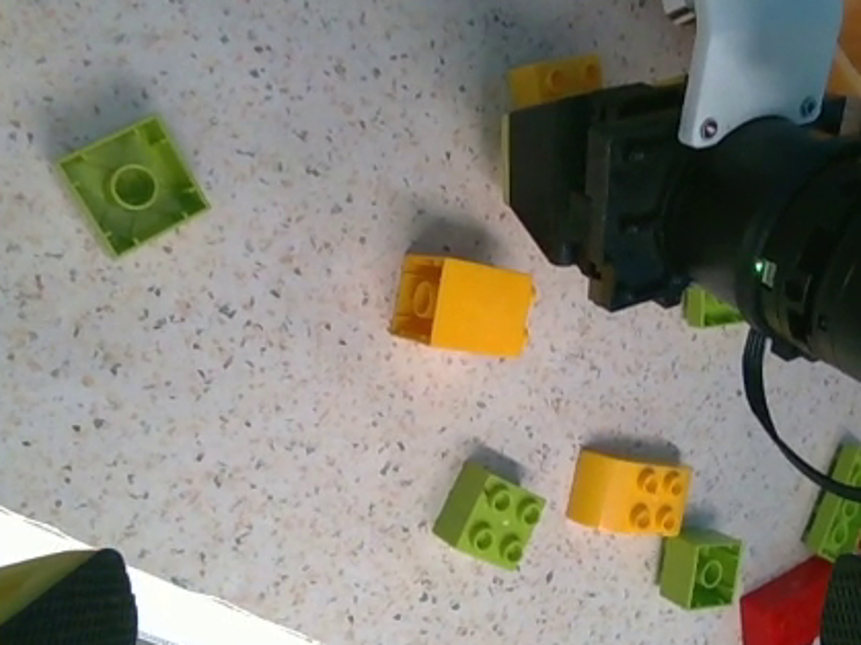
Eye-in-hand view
Locate a green square and estimate the distance from the camera (cm). (130, 183), 23.2 centimetres
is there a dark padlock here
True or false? false
if the hand moves 30 centimetres straight ahead, does it still fall short of the yellow block seen at (463, 305)
True or false? false
